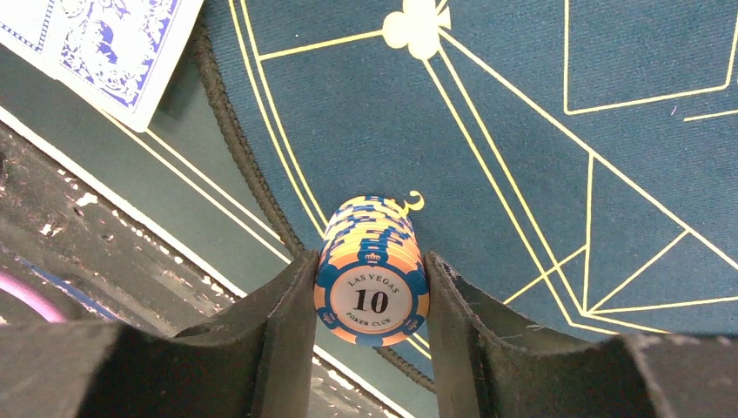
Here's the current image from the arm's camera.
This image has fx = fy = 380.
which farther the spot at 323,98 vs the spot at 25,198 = the spot at 25,198
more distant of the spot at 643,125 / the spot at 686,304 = the spot at 686,304
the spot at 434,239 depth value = 0.179 m
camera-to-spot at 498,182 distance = 0.165 m
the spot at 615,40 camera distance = 0.139 m
